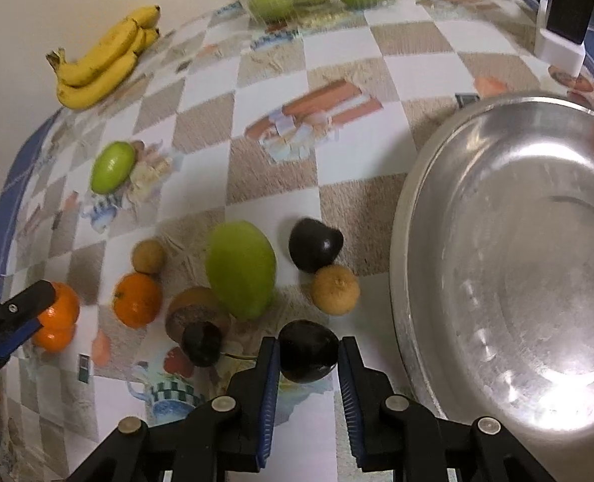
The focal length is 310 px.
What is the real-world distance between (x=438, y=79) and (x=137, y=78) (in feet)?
1.268

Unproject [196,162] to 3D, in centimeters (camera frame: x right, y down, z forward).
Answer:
(-8.2, -6.5, 23.8)

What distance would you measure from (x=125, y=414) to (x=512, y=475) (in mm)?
237

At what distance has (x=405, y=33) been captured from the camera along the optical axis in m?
0.227

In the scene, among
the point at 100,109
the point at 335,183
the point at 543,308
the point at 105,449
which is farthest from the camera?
the point at 100,109

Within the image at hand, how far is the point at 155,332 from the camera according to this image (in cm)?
19.4

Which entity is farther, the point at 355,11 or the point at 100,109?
the point at 100,109

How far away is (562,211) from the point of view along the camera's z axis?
0.137 m

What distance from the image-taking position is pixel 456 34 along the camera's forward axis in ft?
0.695

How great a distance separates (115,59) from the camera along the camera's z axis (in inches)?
13.66

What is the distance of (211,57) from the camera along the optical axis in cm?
29.9

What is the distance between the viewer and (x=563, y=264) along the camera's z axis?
12.8 cm

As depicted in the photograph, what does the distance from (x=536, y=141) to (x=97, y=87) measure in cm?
53.5

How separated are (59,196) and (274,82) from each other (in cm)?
31.0

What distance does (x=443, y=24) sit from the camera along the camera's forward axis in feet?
0.725

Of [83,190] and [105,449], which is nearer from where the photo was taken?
[105,449]

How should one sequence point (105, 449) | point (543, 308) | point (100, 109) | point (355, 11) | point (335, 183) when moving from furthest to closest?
point (100, 109), point (355, 11), point (335, 183), point (543, 308), point (105, 449)

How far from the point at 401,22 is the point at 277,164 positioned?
203 mm

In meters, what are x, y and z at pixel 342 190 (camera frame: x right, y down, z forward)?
(0.028, -0.031, 0.187)

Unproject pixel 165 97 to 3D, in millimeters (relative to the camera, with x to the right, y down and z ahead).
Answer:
(-147, -163, 296)

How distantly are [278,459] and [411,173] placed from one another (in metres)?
0.170

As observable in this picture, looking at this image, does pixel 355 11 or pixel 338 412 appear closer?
pixel 338 412

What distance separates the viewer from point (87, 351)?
210mm
